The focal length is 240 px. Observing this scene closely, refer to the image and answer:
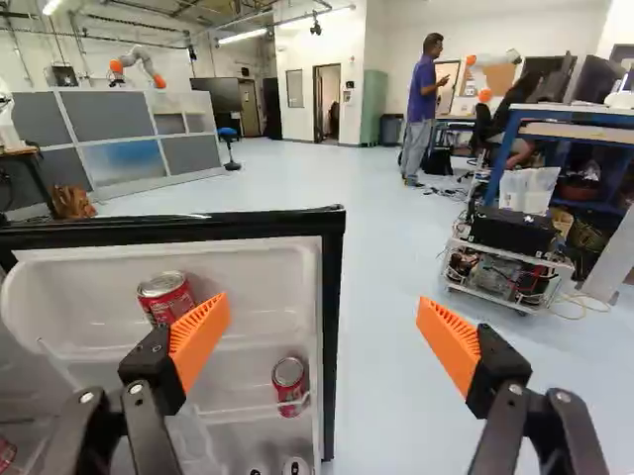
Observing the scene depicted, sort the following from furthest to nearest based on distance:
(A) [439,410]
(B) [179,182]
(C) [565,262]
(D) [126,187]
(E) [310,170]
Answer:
(E) [310,170] > (B) [179,182] > (D) [126,187] > (C) [565,262] > (A) [439,410]

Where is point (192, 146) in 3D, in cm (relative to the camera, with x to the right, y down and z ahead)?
(-207.7, -157.2, 364.6)

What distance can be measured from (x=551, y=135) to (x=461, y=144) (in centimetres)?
305.5

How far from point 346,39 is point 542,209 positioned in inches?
266.27

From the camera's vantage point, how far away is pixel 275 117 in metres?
7.634

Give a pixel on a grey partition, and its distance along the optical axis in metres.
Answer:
(109, 148), 2.830 metres

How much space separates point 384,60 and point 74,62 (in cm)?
749.9

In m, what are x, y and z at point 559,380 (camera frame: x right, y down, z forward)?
(0.945, 0.538, 0.932)

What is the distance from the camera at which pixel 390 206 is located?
2730 mm

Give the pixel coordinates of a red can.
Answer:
(166,297)

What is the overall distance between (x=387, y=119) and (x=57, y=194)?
684.6 centimetres

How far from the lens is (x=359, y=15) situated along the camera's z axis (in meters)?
5.366

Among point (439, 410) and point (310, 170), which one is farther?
point (310, 170)

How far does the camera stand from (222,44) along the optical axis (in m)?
6.750

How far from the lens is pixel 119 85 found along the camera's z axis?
9.626ft

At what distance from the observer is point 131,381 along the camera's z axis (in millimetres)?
100

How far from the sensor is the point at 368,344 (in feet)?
3.593

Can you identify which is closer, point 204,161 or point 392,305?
point 392,305

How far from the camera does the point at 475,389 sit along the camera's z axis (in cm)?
11.4
